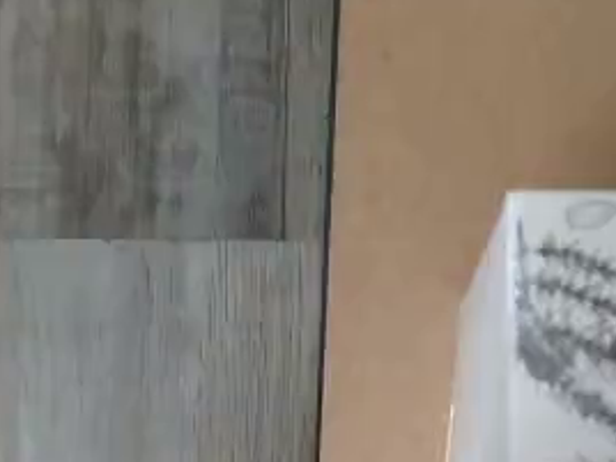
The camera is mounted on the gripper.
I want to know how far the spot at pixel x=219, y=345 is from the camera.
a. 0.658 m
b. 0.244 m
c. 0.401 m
c
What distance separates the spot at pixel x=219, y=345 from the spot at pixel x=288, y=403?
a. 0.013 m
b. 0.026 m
b
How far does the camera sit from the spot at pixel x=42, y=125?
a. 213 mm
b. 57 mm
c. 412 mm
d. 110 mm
c
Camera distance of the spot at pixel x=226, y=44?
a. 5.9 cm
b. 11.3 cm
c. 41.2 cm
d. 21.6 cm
c
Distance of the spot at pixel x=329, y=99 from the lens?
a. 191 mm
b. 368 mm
b
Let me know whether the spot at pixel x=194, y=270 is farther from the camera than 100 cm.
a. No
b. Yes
a
